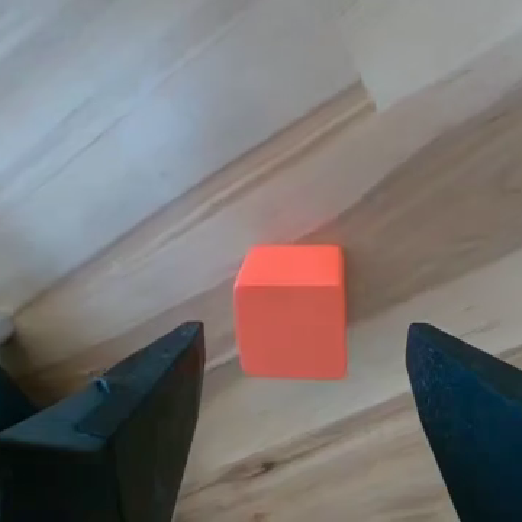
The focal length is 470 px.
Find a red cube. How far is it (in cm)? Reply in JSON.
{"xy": [292, 308], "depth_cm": 12.6}
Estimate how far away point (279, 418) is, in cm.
17.8
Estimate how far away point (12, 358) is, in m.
0.184
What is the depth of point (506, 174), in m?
0.135
